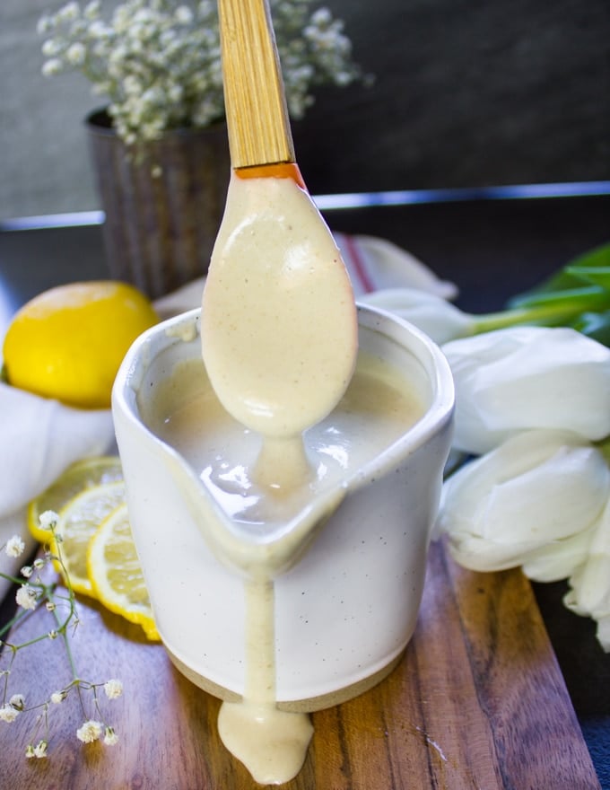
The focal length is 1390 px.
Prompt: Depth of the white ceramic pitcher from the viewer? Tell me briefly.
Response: Estimated at 39.6 centimeters.

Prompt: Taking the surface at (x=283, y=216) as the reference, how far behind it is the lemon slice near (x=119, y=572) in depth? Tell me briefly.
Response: The lemon slice near (x=119, y=572) is farther by 6.6 centimeters.

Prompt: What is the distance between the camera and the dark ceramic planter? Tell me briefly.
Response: 63.3 centimeters or so.

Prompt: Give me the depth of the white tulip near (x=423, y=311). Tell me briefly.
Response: It's 55.3 centimeters away.

